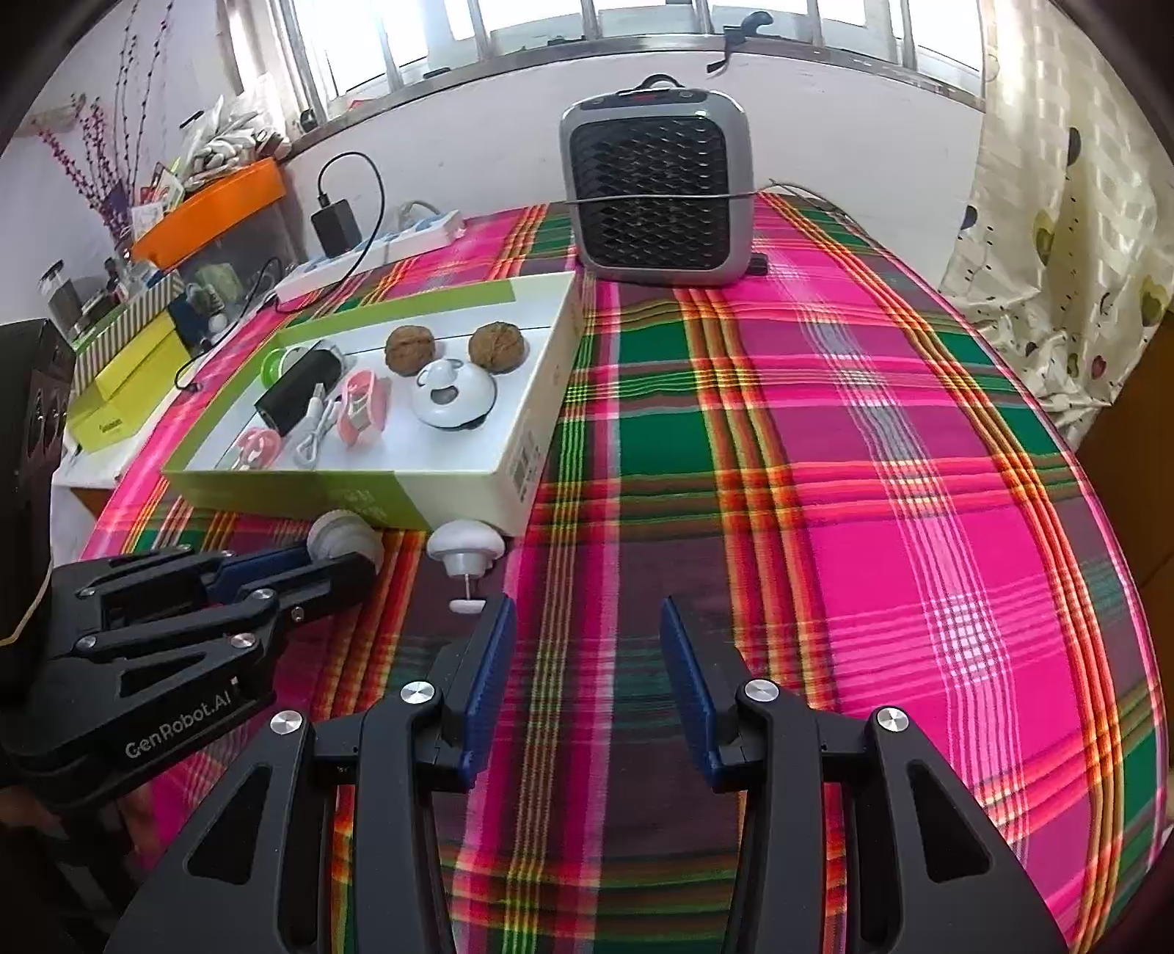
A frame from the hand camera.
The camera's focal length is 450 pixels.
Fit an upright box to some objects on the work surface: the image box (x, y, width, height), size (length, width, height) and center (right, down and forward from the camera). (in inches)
- white mushroom-shaped knob: [426, 519, 79, 59], [0.9, 0.6, 0.8], [-1.5, 1.1, 5.7] in

